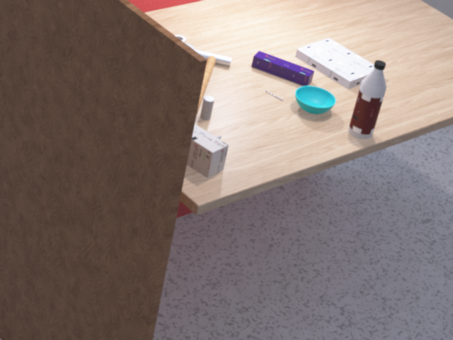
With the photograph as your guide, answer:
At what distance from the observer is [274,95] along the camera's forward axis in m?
3.234

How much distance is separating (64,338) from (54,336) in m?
0.054

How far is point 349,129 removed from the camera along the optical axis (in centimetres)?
314.5

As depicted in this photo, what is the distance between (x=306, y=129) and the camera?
3115 millimetres

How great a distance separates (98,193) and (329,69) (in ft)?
2.855

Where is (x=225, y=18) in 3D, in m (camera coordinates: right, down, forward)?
(-0.003, -0.471, 3.584)

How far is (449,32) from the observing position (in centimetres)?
379.7

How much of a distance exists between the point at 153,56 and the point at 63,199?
62.7cm

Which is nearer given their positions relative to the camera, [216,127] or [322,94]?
[216,127]

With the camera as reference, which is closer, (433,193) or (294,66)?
(294,66)

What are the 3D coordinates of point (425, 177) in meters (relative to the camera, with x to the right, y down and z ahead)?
(0.822, 0.031, 4.740)

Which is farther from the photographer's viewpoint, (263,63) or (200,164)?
(263,63)

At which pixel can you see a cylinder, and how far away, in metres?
(207, 108), 3.040 metres

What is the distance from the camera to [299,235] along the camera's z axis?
13.929 feet

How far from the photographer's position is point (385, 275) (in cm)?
413.7

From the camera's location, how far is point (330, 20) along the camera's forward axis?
3712 millimetres

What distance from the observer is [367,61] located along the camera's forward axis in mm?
3453

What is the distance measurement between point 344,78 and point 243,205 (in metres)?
1.110
